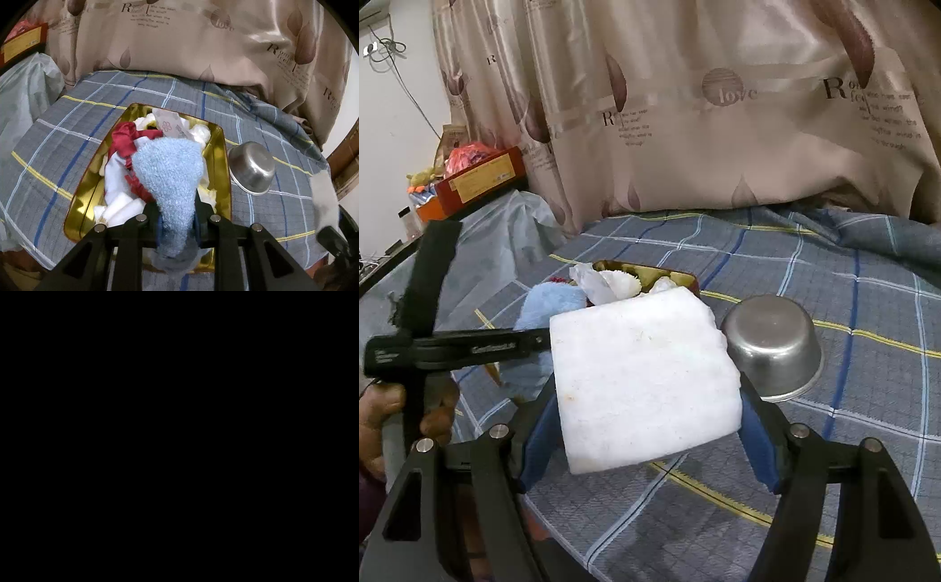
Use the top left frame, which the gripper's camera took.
Of the red cloth located at column 125, row 140 and the beige curtain located at column 190, row 40, the more remote from the camera is the beige curtain.
Of the tissue packet located at column 170, row 126 and the upturned steel bowl located at column 252, row 167, the more remote from the camera is the upturned steel bowl.
Of the surface at column 212, row 109 and the plaid tablecloth located at column 67, row 139, the more remote from the camera is the surface at column 212, row 109.
Of the gold tray located at column 221, row 156 and the light blue fluffy cloth located at column 170, row 175, the more remote from the camera is the gold tray.
Of the surface at column 136, row 231 and the surface at column 256, row 67, the more remote from the camera is the surface at column 256, row 67.
